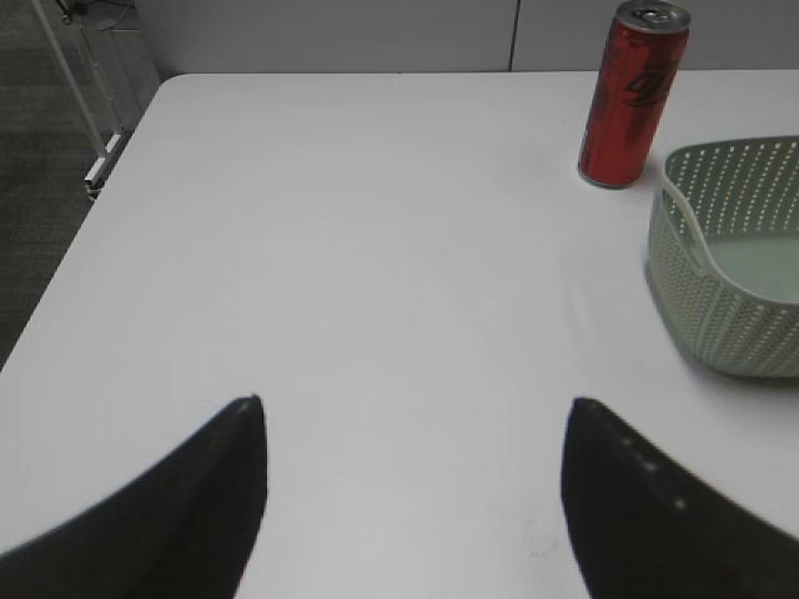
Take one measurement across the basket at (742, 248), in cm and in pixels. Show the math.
Real span ≈ 16.4 cm
Edge pixels: (722, 142), (722, 371)
Apparent span = 371 - 142 = 229 px
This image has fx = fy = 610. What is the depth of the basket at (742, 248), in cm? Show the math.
Distance from the camera = focal length * real span / apparent span = 610 * 16.4 / 229 = 43.7 cm
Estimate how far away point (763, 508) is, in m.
0.348
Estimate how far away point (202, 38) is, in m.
0.665
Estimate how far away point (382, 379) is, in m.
0.412
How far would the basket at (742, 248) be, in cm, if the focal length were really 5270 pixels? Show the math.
Distance from the camera = focal length * real span / apparent span = 5270 * 16.4 / 229 = 377.4 cm
